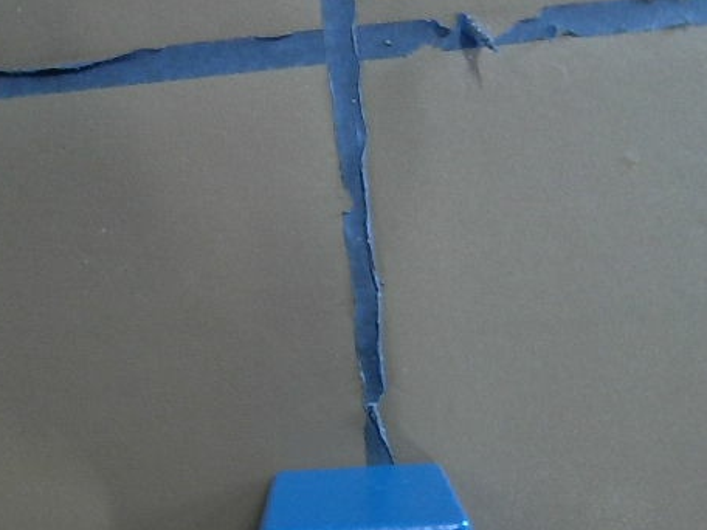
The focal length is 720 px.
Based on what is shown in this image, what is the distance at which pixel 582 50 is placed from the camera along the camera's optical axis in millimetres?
215

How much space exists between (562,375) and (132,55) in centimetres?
15.7

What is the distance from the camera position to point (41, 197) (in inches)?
8.17

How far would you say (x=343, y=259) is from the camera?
21.2 centimetres

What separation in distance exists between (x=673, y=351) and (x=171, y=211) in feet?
0.505

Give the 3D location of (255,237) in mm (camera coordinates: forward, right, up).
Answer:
(211, -29, 8)

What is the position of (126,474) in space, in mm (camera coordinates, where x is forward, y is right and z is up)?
(209, -67, -62)

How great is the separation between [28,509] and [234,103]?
5.30 inches

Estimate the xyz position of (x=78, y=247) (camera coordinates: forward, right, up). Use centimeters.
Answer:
(20.8, -8.0, 0.5)

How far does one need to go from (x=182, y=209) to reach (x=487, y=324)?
9.6 cm

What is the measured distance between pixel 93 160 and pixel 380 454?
12.0cm

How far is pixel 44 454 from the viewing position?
208 mm

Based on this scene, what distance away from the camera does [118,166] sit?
209 mm

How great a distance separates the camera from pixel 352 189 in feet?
0.695

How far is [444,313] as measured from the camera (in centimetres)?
21.3

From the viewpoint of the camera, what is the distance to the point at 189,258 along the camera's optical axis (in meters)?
0.210

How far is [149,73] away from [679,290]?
0.550 feet

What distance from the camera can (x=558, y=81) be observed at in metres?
0.215
